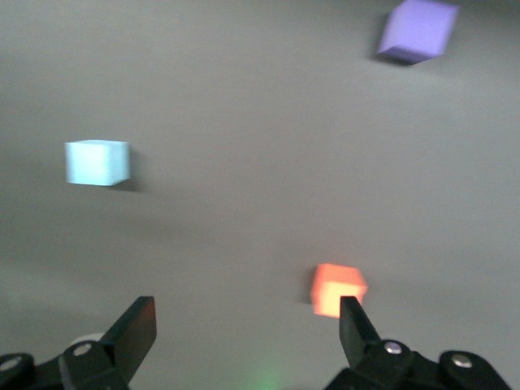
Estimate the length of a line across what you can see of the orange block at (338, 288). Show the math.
Physical size ≈ 8.7 cm
Opposite edges: (334, 317), (343, 266)
Apparent size = √((343 - 334)² + (317 - 266)²) = 52 px
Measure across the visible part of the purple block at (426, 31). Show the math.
Physical size ≈ 9.0 cm
Opposite edges: (387, 20), (448, 38)
Apparent size = √((448 - 387)² + (38 - 20)²) = 64 px
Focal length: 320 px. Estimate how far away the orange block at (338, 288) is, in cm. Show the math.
Depth = focal length · physical size / apparent size = 320 · 8.7 / 52 = 53.5 cm
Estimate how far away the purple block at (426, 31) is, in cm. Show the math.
Depth = focal length · physical size / apparent size = 320 · 9.0 / 64 = 45.0 cm
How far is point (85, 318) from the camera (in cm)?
60.1
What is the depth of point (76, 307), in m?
0.595
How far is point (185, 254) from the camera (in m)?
0.561
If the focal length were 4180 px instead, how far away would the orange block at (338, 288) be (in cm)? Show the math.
Depth = focal length · physical size / apparent size = 4180 · 8.7 / 52 = 699.3 cm
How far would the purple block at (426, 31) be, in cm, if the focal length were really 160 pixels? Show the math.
Depth = focal length · physical size / apparent size = 160 · 9.0 / 64 = 22.5 cm
